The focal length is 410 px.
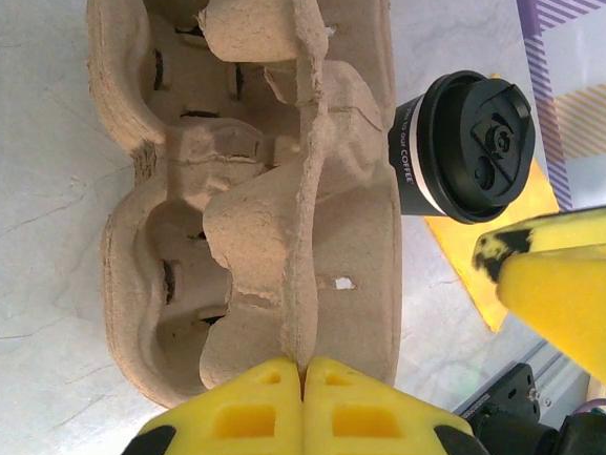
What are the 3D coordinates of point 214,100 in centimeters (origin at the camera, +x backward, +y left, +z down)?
(-21.9, 4.7, -6.8)

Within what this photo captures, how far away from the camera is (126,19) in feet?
0.517

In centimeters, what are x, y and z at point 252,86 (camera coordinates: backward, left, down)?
(-22.4, 2.7, -7.7)

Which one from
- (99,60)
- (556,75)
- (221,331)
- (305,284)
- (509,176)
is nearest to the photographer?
(305,284)

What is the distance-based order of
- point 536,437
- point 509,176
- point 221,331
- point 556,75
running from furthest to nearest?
point 556,75, point 536,437, point 509,176, point 221,331

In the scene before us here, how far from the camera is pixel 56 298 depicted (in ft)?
0.691

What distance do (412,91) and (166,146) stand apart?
0.272 meters

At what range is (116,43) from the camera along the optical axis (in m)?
0.153

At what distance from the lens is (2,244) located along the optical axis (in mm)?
199

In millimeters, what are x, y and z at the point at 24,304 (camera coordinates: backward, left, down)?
(-203, 139, 38)

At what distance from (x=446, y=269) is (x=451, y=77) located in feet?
0.685

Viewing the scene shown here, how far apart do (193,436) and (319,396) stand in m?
0.022

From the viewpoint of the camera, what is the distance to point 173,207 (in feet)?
0.591

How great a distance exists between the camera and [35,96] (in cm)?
20.9

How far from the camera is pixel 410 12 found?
37.8 cm

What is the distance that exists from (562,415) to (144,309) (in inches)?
21.84

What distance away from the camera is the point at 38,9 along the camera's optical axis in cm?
21.1

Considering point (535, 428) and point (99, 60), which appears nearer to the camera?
point (99, 60)

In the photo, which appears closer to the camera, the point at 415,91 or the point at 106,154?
the point at 106,154

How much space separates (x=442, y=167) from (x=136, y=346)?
0.172 meters

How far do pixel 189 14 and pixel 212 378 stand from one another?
0.174 meters

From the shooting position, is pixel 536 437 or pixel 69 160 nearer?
pixel 69 160

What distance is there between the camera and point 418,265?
1.203 feet
